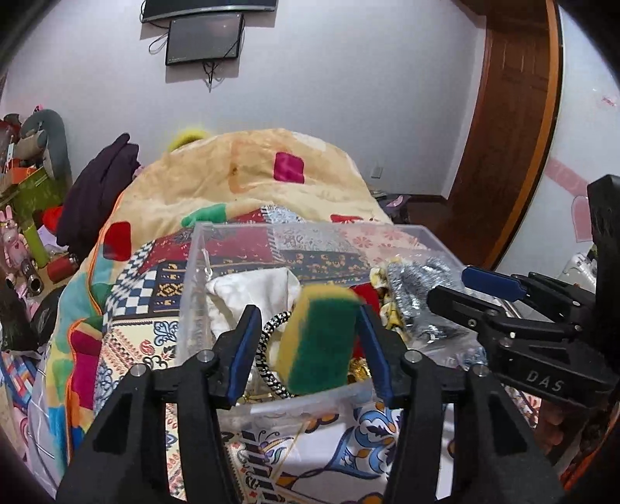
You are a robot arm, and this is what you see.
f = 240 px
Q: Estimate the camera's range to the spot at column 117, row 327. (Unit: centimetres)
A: 16.6
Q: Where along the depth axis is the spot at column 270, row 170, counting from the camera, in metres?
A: 0.579
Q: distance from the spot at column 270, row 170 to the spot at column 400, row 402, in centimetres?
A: 59.0
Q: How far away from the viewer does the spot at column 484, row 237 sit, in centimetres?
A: 160.8
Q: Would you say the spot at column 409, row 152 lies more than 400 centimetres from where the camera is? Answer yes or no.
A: no
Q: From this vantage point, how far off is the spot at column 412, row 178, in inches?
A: 72.8
